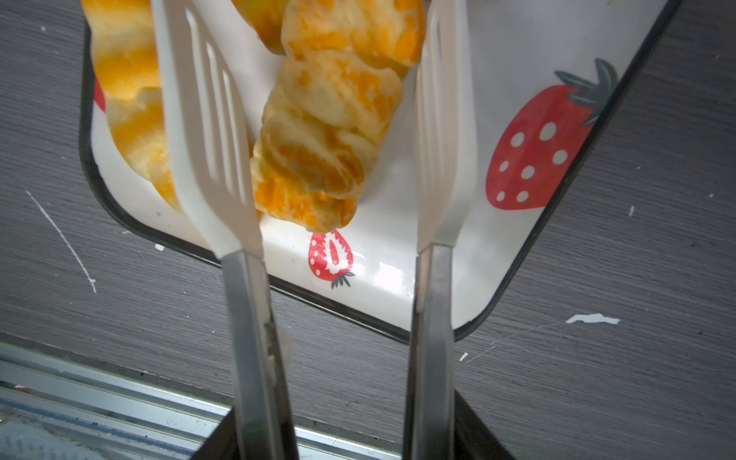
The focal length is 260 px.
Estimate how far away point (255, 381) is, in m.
0.07
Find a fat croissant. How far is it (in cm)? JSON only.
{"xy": [351, 43], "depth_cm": 10.5}
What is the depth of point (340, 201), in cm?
13.1
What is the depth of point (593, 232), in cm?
16.3
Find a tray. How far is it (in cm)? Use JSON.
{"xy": [346, 270], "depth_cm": 17.5}
